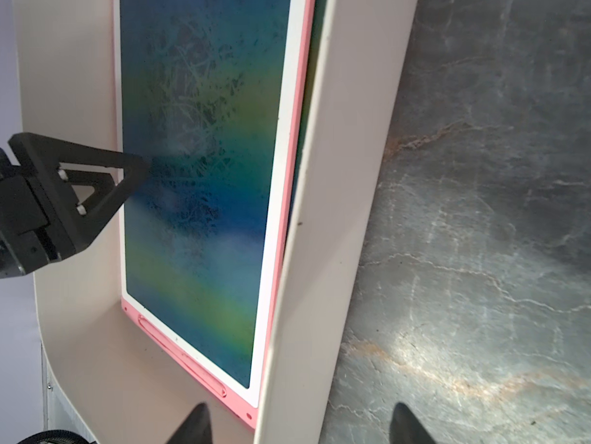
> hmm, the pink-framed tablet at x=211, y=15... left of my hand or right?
left
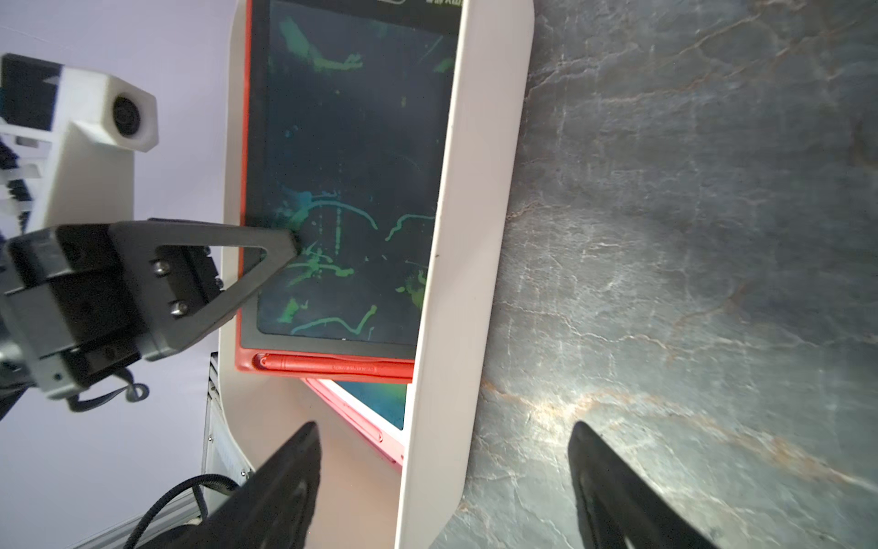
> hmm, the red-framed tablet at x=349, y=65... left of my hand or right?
left
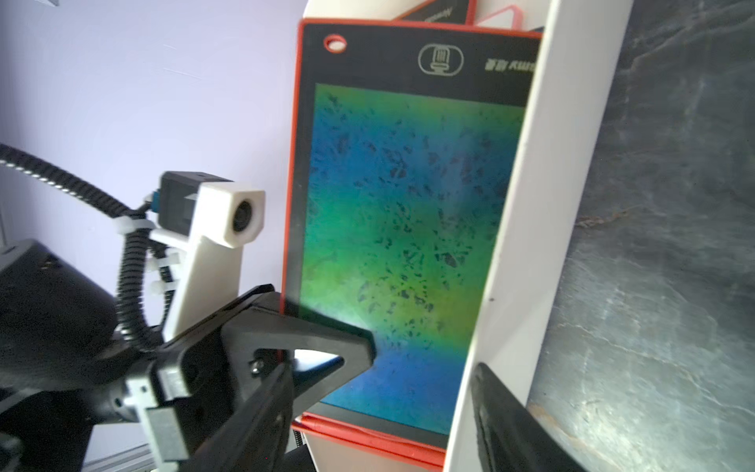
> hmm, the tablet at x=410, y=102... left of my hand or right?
right
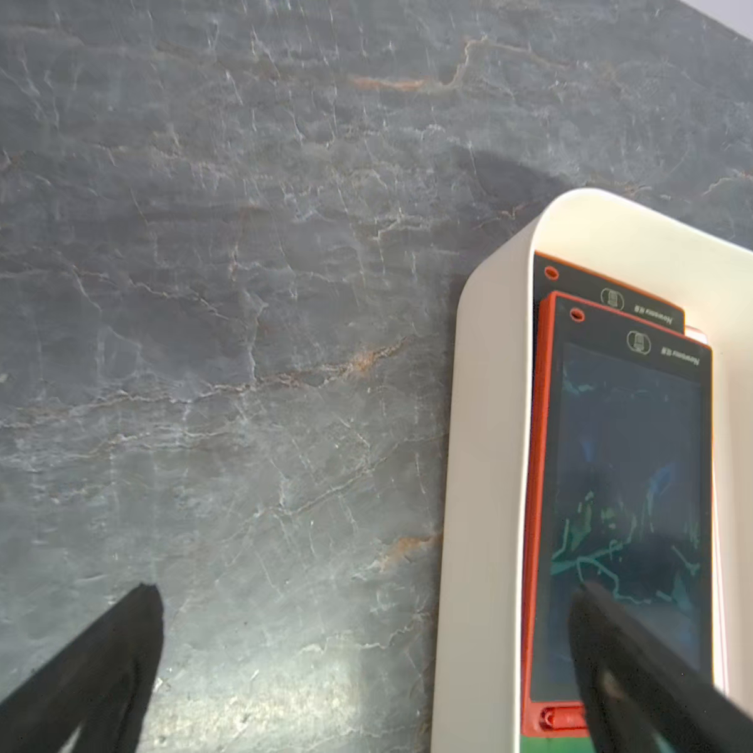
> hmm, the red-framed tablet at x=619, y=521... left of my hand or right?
right
